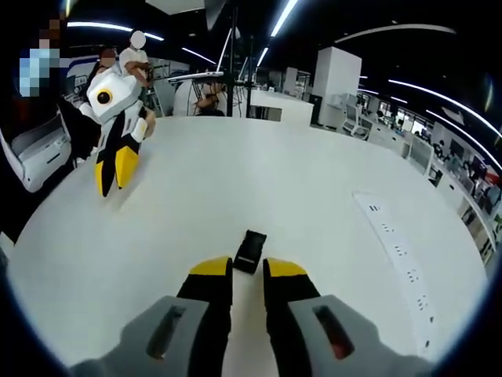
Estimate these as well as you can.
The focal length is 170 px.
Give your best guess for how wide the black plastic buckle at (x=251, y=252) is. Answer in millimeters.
The black plastic buckle at (x=251, y=252) is roughly 20 mm across.
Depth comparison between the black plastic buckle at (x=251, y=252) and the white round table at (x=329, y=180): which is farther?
Of the black plastic buckle at (x=251, y=252) and the white round table at (x=329, y=180), the more distant from the viewpoint is the white round table.
